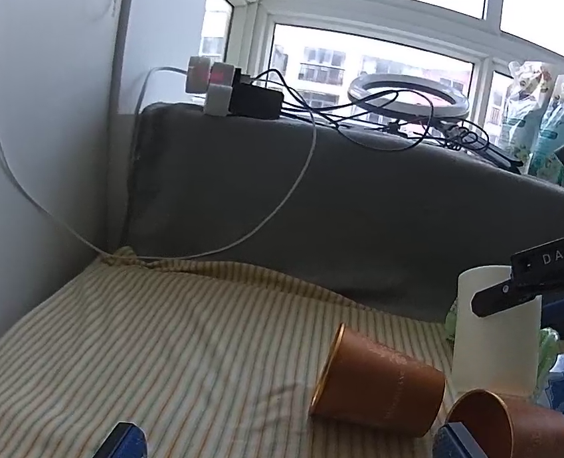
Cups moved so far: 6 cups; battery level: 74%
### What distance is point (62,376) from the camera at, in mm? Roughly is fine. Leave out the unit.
270

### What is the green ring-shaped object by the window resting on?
The ring is white, not green; it's on the grey back among cables.

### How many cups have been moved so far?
So far, 6 cups have been moved.

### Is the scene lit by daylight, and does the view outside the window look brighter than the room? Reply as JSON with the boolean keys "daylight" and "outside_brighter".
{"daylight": true, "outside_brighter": true}

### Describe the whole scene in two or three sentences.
A striped surface with a dark grey back sits beneath a window, with buildings visible outside. Copper-coloured cups lie on their sides near a pale cylindrical object at the right. Cables, plugs and a white ring-shaped object rest along the top of the grey back.

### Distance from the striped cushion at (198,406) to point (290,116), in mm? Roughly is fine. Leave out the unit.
378

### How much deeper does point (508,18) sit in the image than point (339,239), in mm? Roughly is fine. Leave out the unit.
575

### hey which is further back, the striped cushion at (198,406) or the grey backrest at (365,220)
grey backrest

